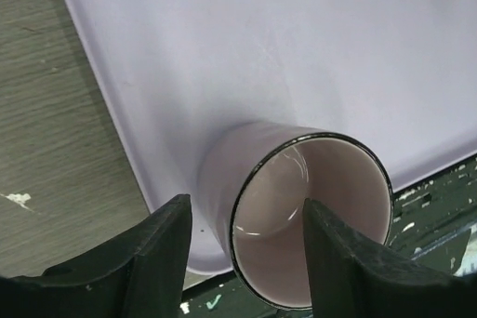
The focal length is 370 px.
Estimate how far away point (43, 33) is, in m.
0.194
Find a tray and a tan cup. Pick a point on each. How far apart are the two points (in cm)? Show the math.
Tray: at (372, 39), depth ≈ 26.3 cm
Tan cup: at (299, 168), depth ≈ 25.2 cm
Gap across the image ≈ 10.8 cm
Depth gap = 26.3 − 25.2 = 1.1 cm
Distance = √(gap across the image² + depth gap²) = √(10.8² + 1.1²) = 10.9 cm
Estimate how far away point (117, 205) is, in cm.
22.5
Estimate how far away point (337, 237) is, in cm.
9.9
